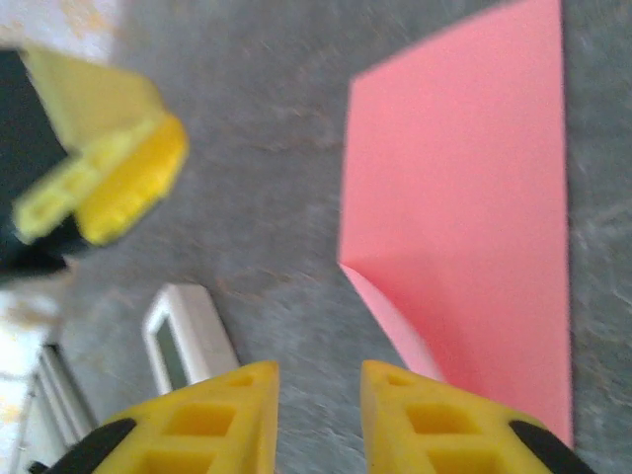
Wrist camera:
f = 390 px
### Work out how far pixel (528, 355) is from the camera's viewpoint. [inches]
Approx. 5 inches.

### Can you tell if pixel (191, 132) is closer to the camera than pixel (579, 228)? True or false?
False.

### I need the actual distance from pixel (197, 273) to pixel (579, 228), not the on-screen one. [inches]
Approx. 9 inches.

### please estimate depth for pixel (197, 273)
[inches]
Approx. 11 inches.

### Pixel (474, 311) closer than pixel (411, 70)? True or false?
True.

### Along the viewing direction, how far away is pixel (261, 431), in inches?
Approx. 3 inches.

